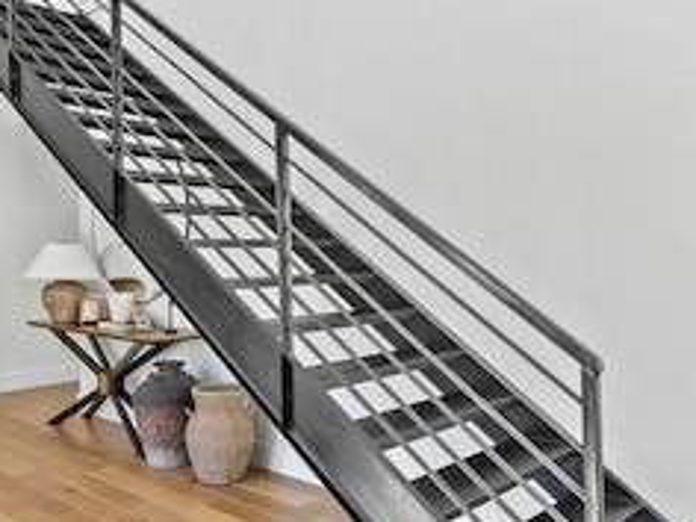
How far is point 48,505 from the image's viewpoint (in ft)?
11.9

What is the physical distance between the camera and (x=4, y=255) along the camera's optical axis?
6.29 metres

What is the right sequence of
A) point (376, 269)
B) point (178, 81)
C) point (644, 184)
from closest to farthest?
point (644, 184) < point (376, 269) < point (178, 81)

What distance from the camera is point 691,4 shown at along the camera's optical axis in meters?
2.73

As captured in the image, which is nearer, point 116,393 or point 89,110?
point 89,110

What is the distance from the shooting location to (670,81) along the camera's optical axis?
2781 mm

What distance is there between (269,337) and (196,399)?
1.63 meters

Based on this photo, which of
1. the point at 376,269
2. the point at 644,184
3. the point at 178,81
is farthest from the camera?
the point at 178,81

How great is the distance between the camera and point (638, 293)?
2.87 meters

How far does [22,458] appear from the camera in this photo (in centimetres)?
437

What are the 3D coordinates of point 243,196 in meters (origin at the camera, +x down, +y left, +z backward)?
(-0.32, 0.52, -3.83)

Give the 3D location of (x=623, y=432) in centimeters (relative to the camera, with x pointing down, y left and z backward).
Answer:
(62, -100, -293)

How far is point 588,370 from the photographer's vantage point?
202cm

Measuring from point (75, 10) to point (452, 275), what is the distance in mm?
3474

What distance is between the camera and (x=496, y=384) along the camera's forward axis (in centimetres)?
309

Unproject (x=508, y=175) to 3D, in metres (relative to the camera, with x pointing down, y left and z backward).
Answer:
(-0.34, -0.64, -3.17)

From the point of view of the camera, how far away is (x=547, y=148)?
307 centimetres

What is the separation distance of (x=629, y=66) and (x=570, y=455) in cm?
142

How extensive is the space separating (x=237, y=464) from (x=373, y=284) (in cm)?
126

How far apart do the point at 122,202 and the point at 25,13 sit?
2202 millimetres

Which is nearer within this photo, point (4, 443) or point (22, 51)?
point (22, 51)

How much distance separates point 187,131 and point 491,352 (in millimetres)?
2013

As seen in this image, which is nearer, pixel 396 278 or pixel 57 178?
pixel 396 278
